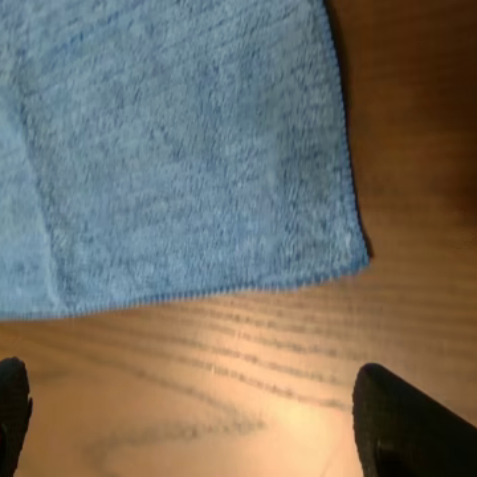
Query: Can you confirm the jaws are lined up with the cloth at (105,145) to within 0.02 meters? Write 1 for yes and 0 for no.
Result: 0
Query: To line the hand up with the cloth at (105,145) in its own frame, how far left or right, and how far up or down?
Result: 0.038 meters to the left, then 0.028 meters up
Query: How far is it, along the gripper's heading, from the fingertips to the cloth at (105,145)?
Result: ~0.121 meters
